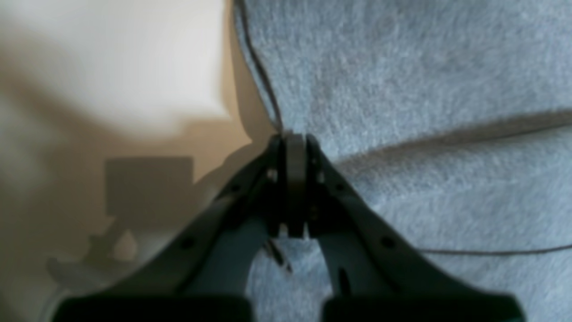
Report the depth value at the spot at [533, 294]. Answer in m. 0.161 metres
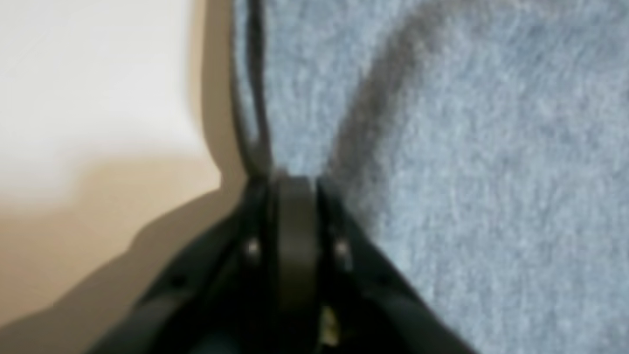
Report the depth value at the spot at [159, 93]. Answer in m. 0.118 metres
